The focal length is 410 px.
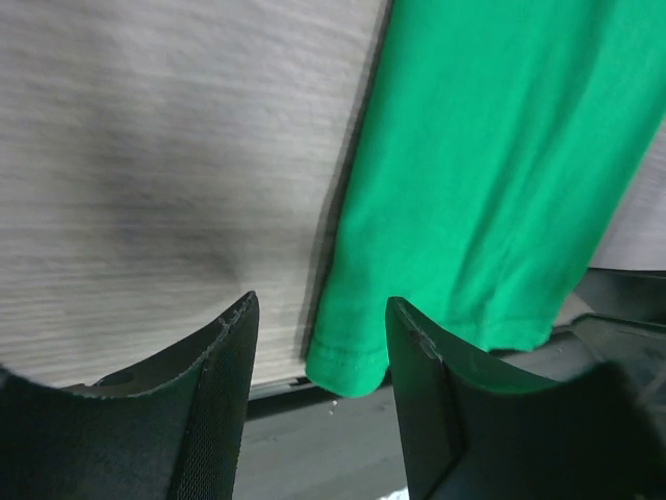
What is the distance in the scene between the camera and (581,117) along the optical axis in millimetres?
210

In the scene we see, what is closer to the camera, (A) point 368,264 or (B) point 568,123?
(A) point 368,264

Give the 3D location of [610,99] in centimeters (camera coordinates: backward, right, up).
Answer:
(-21.6, 14.8, 8.2)

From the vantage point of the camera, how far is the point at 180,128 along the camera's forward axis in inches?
4.64

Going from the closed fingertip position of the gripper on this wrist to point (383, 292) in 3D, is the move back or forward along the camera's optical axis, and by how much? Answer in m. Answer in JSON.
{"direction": "forward", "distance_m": 0.032}

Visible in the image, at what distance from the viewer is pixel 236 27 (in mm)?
114

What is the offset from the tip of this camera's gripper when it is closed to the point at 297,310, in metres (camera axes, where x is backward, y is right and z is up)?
(-0.023, -0.012, -0.006)

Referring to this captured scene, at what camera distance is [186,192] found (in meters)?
0.127

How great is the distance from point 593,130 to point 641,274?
0.353 ft

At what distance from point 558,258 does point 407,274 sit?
0.129 meters

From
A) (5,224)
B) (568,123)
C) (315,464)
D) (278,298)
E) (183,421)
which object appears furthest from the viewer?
(315,464)

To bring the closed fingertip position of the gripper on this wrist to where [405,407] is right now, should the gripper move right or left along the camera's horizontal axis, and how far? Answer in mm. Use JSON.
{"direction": "right", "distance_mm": 23}

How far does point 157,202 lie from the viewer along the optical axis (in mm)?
124

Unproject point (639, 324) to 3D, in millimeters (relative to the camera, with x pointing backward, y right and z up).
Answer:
(-215, 163, -38)

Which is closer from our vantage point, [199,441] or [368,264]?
[199,441]

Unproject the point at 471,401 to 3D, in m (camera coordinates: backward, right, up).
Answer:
(-0.062, 0.021, -0.023)

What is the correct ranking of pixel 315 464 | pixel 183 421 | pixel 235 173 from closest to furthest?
1. pixel 183 421
2. pixel 235 173
3. pixel 315 464

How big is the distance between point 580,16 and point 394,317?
0.160 meters

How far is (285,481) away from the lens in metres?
0.221

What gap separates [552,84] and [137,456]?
210 mm

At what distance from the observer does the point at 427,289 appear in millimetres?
204

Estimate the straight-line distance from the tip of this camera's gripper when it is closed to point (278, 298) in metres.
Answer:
0.024

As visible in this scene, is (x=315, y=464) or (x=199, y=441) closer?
(x=199, y=441)

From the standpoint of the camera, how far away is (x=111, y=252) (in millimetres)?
123

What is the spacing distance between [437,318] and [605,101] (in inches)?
5.72

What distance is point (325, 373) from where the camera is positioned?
178mm

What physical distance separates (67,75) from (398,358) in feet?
0.379
